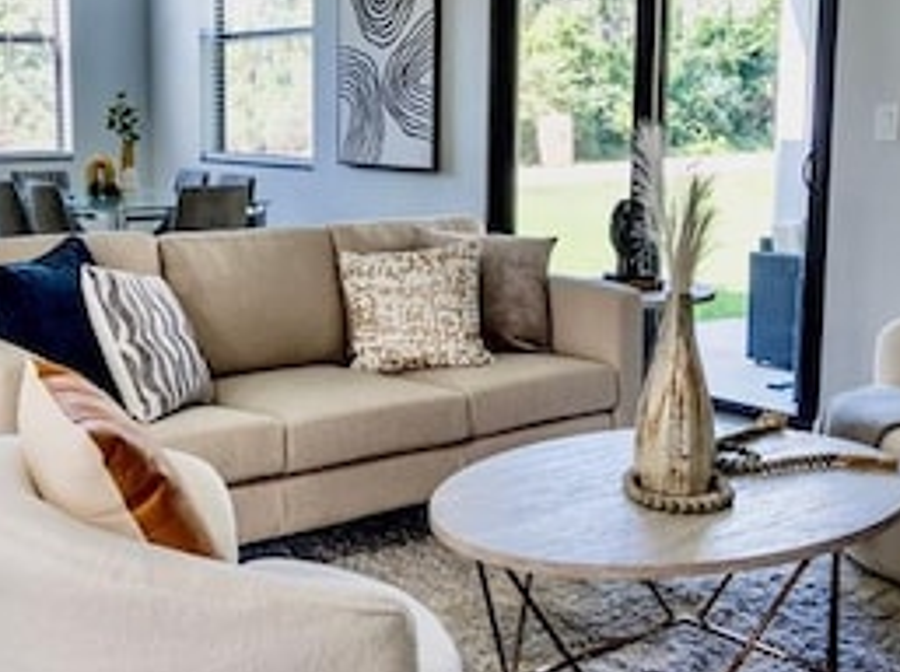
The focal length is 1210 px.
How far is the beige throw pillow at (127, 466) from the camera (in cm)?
161.4
